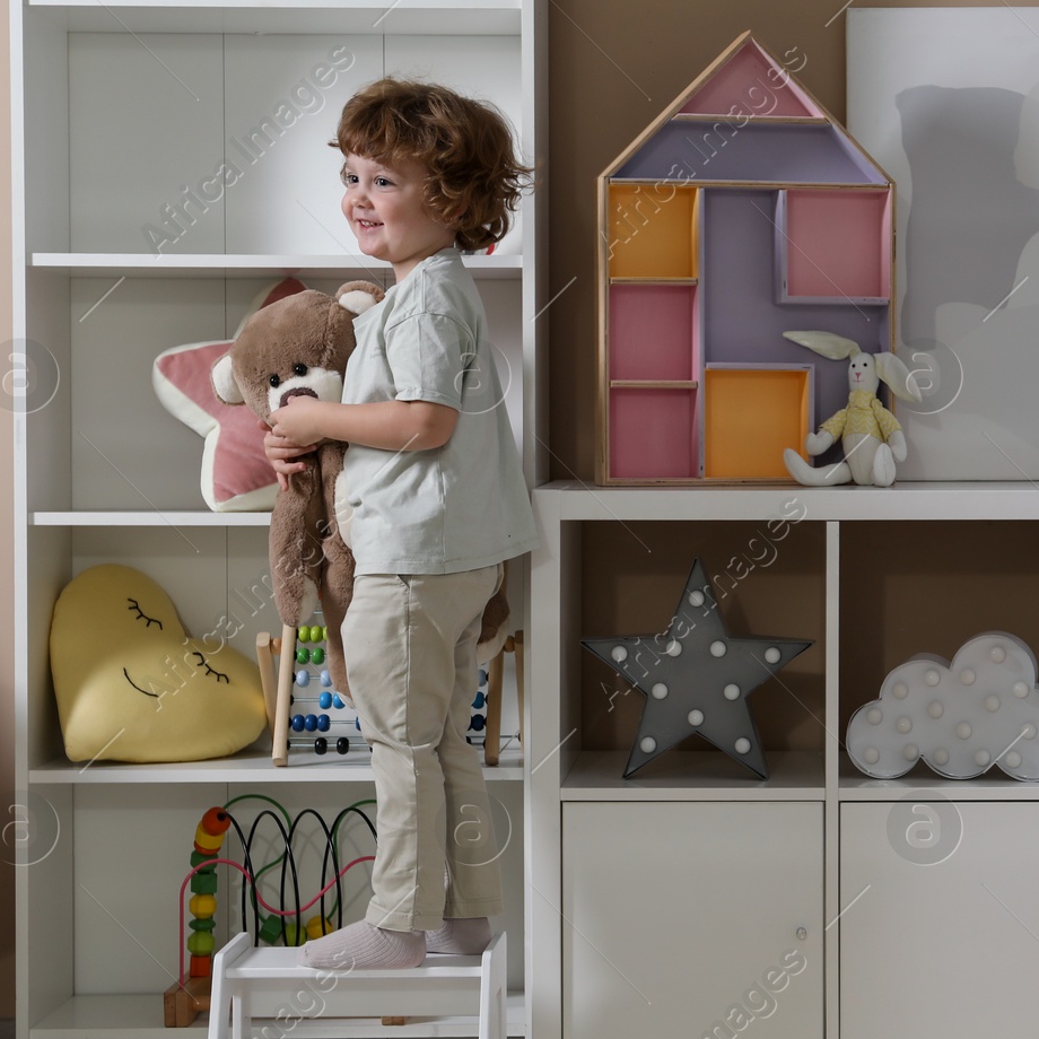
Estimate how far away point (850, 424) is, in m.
1.864
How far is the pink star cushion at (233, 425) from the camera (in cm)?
191.4
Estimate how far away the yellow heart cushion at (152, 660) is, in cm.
193.9
